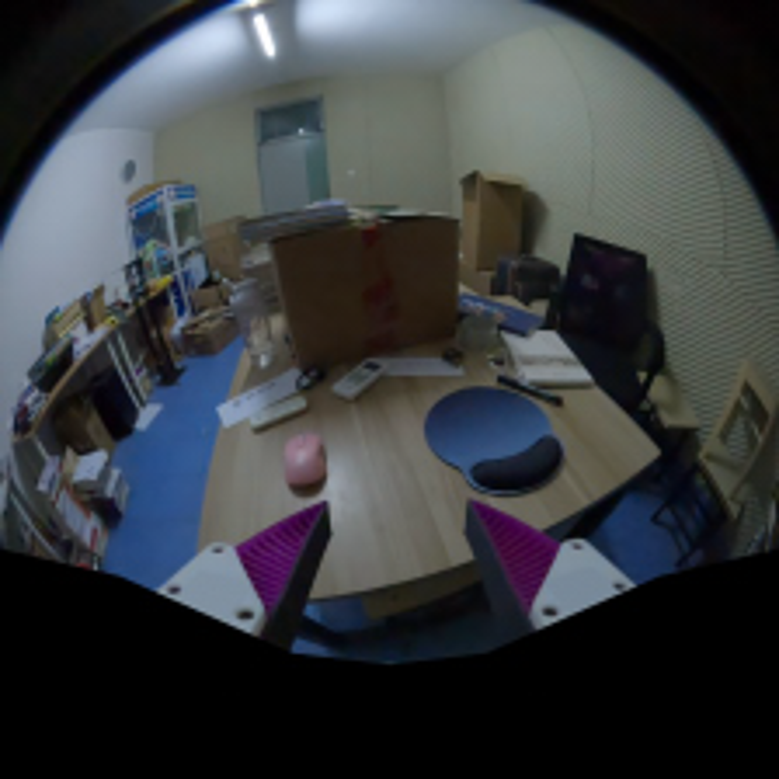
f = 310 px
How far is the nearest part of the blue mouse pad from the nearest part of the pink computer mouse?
Approximately 0.166 metres
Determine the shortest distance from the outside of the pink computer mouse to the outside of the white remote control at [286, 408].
Approximately 0.092 metres
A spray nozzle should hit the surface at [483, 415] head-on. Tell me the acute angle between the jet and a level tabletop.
Approximately 89°
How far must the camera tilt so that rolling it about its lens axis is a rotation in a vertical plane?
Approximately 37°
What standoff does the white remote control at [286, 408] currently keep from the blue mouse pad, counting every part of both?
Approximately 0.235 metres
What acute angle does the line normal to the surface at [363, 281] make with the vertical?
Approximately 90°
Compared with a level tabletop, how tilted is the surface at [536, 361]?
Approximately 2°
